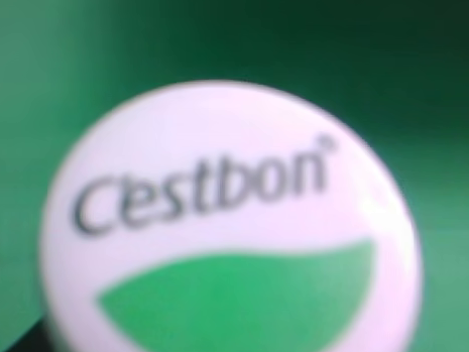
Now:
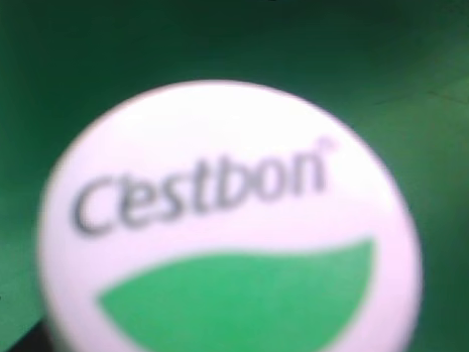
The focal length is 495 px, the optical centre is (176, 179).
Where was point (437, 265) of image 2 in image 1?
out of view
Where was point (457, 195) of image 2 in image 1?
out of view
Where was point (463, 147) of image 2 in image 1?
out of view
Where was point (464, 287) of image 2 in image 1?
out of view
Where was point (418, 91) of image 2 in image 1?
out of view
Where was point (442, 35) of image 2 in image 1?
out of view
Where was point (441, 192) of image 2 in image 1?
out of view
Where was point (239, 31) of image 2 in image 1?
out of view
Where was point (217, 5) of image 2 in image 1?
out of view
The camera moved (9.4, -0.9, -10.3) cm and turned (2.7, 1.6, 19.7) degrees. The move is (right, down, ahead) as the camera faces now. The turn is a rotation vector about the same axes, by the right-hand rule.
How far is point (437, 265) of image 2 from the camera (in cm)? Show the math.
Match in image 1: out of view, so can't triangulate
Estimated depth ≈ 36.3 cm
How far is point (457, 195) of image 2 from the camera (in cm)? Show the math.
Match in image 1: out of view, so can't triangulate
Estimated depth ≈ 38.3 cm
